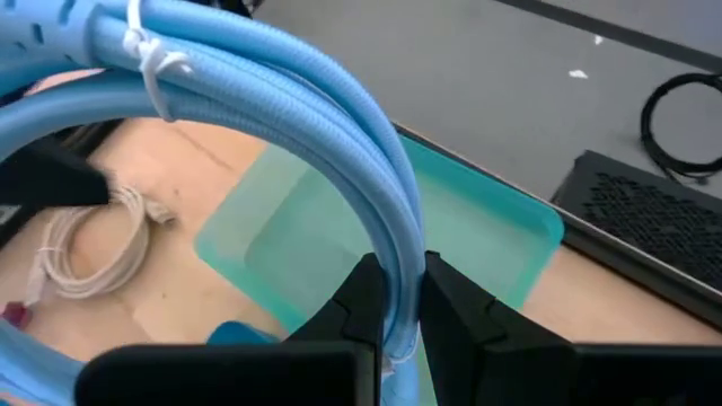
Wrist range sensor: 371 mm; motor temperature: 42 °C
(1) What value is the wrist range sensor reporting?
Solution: The wrist range sensor reports 371 mm.
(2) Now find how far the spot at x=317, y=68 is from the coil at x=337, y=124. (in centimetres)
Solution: 1.2
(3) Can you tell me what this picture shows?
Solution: A black gripper holds a coiled light blue hose or cable above a surface with a translucent teal tray, a coiled white cable and some dark equipment.
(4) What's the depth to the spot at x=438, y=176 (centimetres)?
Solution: 36.1
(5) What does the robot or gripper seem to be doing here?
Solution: It seems to be picking up or moving a coiled blue hose or cable.
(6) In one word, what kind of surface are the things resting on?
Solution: Table
